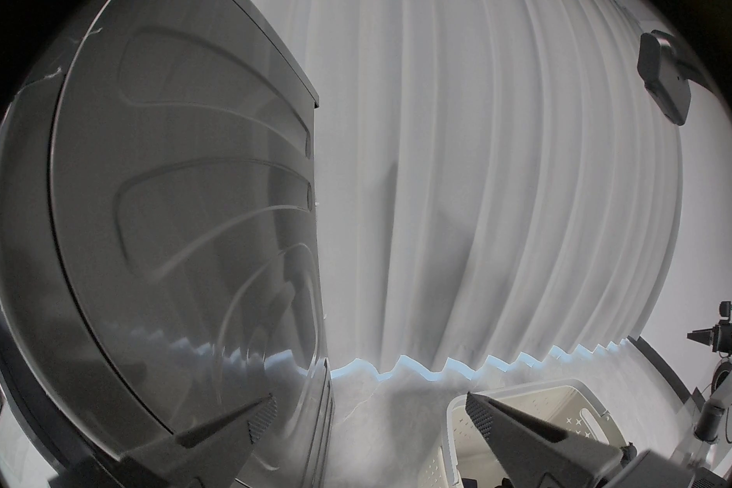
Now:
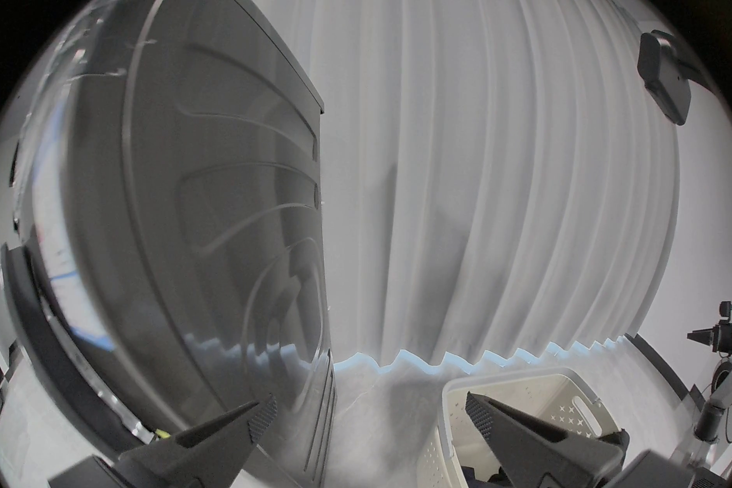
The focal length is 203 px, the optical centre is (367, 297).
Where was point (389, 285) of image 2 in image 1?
[390, 290]
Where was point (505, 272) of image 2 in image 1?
[510, 275]
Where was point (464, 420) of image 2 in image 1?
[468, 433]
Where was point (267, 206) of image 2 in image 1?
[247, 208]
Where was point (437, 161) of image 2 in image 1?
[440, 159]
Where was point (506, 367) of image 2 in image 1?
[508, 373]
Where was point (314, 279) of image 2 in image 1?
[307, 287]
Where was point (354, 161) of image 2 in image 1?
[352, 159]
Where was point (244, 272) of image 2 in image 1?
[216, 289]
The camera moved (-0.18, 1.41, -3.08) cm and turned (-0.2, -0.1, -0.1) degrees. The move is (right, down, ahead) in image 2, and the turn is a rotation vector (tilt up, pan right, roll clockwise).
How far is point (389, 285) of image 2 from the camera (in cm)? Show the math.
Match in image 1: (390, 290)
Lens distortion: small
Without the rotation = (390, 290) rotated by (0.2, 0.1, 0.1) degrees = (390, 289)
Parallax in y = 289 - 285 = 4 px, too small to triangulate
Depth ≈ 62.3 cm
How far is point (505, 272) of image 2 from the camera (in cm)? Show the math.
Match in image 1: (510, 275)
Lens distortion: too large to triangulate
Depth ≈ 59.9 cm
